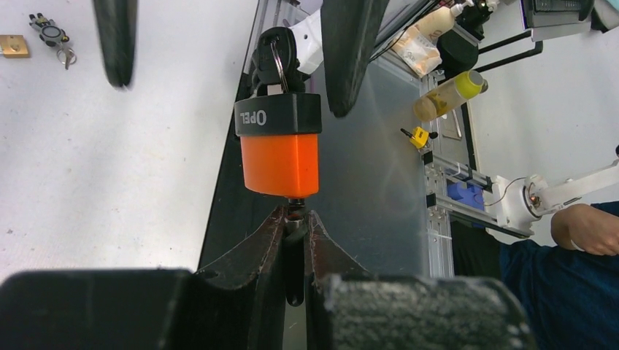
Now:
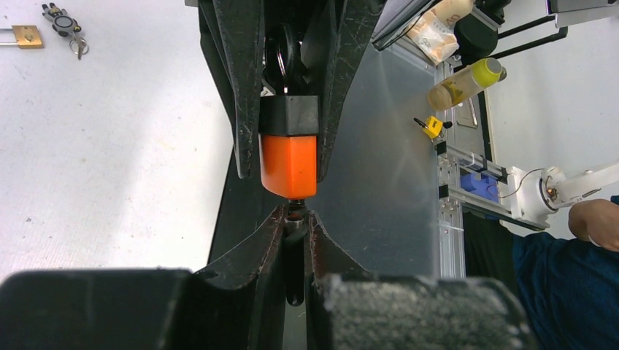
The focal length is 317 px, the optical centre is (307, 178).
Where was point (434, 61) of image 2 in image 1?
[419, 74]
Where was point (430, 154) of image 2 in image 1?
[417, 164]
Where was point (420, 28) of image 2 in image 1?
[405, 43]
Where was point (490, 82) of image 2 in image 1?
[472, 93]
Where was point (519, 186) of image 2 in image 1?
[503, 194]
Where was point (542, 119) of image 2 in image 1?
[523, 130]
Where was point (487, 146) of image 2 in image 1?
[471, 157]
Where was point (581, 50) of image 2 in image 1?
[556, 65]
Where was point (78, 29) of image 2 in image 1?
[66, 39]
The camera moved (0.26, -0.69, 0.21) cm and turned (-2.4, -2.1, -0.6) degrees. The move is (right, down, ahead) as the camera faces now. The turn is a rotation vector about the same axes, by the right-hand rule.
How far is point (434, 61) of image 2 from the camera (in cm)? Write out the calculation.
Match in image 1: (419, 74)
Lens distortion: small
Corrected for the turn = (419, 74) rotated by (2.4, 2.1, 0.6) degrees = (435, 59)
Shift in y = 59 - 61 = -2 px, too small to triangulate
Depth by eye ~ 89.8 cm
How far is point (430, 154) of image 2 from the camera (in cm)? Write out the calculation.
Match in image 1: (417, 164)
Lens distortion: small
Corrected for the turn = (417, 164) rotated by (2.4, 2.1, 0.6) degrees = (431, 152)
Shift in y = 152 - 154 = -2 px, too small to triangulate
Depth by eye ~ 80.3 cm
